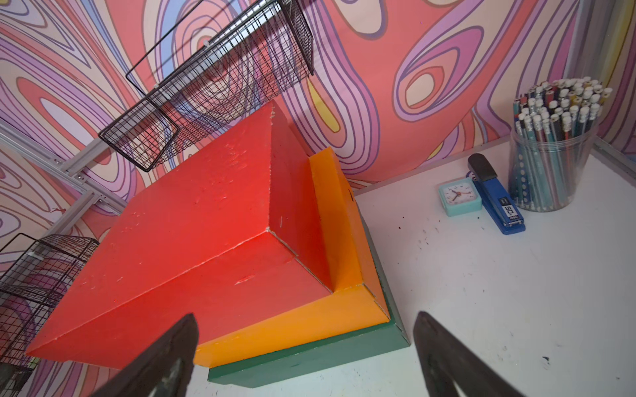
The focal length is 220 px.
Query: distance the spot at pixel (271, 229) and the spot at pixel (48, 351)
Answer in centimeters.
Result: 32.5 cm
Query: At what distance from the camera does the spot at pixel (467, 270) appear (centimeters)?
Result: 39.5 cm
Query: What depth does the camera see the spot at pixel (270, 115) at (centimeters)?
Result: 30.3 cm
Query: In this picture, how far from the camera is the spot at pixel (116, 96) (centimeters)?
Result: 53.9 cm
